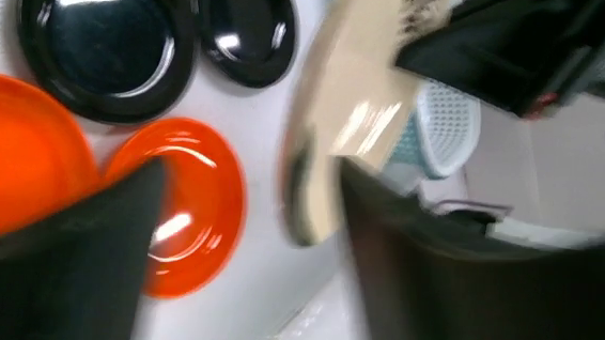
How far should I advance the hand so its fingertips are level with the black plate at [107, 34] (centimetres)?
18.0cm
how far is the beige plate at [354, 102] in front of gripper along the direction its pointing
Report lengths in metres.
0.059m
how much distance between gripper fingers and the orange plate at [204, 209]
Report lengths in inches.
10.0in
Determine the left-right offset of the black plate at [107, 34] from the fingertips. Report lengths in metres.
Left by 0.120m
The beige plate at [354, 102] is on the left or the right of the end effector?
Right
